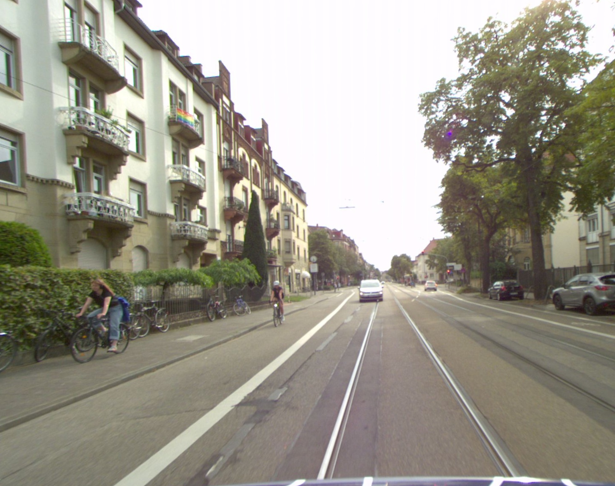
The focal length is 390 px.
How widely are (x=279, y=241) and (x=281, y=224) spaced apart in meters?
2.64

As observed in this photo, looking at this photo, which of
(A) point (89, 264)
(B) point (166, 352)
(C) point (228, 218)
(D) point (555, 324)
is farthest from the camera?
(C) point (228, 218)

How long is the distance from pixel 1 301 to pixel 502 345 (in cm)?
1037

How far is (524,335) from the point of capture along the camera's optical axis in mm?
9469

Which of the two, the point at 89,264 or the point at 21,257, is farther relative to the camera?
the point at 89,264

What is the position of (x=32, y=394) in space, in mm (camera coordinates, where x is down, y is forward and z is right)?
(2466, 6768, -4311)

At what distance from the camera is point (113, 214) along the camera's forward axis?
66.8ft

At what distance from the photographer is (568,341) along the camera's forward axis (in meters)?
8.21

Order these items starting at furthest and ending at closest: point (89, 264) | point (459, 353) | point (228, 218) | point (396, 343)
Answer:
1. point (228, 218)
2. point (89, 264)
3. point (396, 343)
4. point (459, 353)

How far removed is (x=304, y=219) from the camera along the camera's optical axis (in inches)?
2598

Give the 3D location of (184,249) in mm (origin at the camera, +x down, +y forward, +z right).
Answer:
(543, 25378, -7265)

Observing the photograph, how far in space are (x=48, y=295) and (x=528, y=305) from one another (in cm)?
2023

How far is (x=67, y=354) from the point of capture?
7995mm

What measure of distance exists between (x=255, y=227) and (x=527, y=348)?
1953 cm

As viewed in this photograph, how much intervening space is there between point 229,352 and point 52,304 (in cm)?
382

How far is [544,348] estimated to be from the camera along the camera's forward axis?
7.53m

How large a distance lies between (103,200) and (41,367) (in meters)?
10.7

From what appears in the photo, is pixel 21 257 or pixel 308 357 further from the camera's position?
pixel 21 257

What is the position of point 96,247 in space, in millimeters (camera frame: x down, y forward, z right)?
(305, 19340, -9270)

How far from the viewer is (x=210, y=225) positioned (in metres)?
31.2

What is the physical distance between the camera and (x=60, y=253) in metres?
17.2

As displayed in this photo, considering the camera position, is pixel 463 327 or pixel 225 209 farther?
pixel 225 209

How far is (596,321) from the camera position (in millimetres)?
11987
